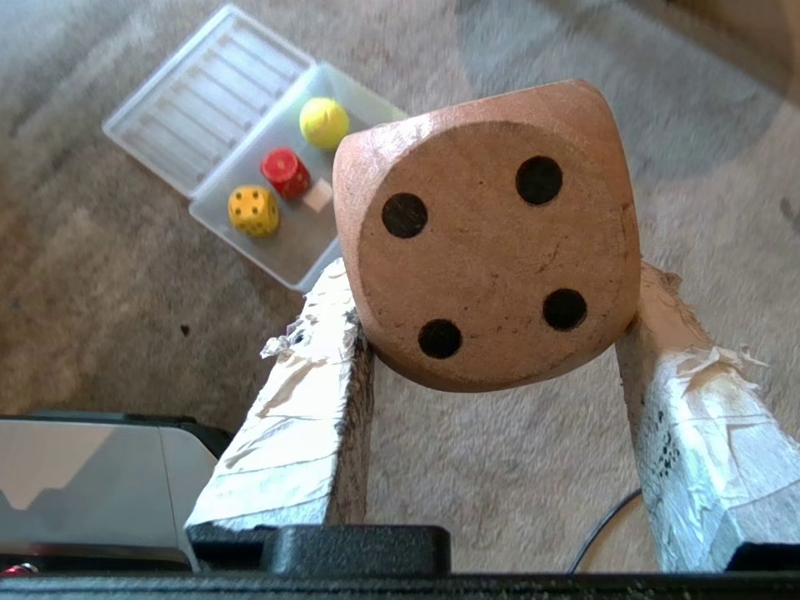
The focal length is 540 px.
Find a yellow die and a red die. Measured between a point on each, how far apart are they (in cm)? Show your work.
Yellow die: pixel (252, 202), depth ~ 69.3 cm
Red die: pixel (285, 172), depth ~ 70.8 cm
Difference in the image plane ~ 5.8 cm
Depth difference = 70.8 - 69.3 = 1.5 cm
Distance = sqrt(difference in the image plane**2 + depth difference**2) = sqrt(5.8**2 + 1.5**2) = 6.0 cm
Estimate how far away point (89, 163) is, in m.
0.771
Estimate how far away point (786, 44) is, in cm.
81.7
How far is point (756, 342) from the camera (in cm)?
70.4
